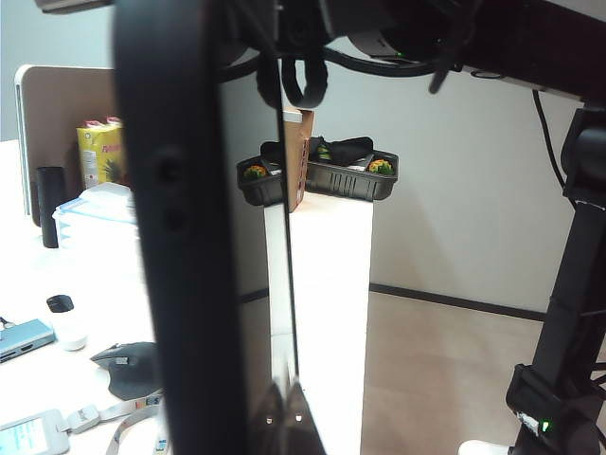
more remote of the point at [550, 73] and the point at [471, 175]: The point at [471, 175]
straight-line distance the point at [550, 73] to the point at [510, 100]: 1.91 metres
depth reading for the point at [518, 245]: 2.17 metres
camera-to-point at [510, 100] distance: 1.96 metres
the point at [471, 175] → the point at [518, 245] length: 0.43 metres
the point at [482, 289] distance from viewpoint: 2.27 metres
